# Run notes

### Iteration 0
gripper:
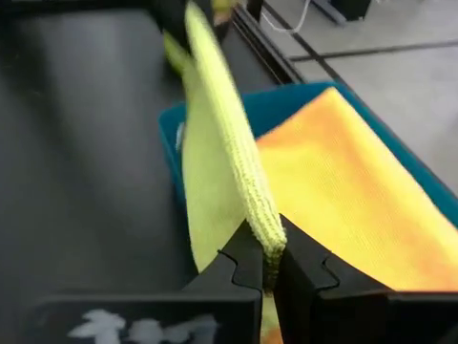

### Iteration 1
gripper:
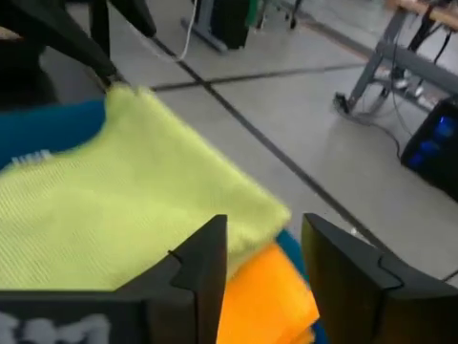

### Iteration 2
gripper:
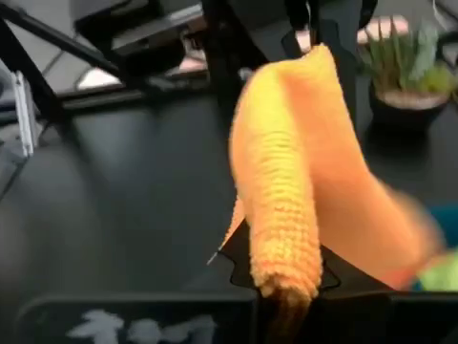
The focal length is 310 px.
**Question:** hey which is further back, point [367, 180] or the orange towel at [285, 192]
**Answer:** point [367, 180]

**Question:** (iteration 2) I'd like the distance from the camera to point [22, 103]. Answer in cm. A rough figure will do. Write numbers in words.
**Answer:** fifty-seven centimetres

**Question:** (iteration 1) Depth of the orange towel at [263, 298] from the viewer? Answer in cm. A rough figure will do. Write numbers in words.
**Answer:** seventeen centimetres

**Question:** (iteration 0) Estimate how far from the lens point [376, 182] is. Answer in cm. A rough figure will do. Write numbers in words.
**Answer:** twenty-three centimetres

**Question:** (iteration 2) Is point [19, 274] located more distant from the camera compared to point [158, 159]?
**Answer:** no

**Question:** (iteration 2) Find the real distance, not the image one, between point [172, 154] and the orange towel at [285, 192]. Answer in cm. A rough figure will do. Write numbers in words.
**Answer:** forty-three centimetres

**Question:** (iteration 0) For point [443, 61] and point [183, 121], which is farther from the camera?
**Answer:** point [443, 61]

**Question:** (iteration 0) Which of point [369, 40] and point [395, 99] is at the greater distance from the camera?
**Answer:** point [369, 40]

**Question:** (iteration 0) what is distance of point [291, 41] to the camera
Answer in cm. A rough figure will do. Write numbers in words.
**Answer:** two hundred thirty-six centimetres

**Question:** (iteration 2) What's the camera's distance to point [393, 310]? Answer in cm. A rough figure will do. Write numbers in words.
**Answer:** three centimetres

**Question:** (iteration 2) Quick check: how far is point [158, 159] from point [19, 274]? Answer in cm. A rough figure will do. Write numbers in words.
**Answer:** twenty-three centimetres

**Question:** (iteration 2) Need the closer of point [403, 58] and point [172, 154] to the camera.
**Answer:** point [403, 58]

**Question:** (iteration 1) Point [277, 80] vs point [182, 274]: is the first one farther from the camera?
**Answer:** yes

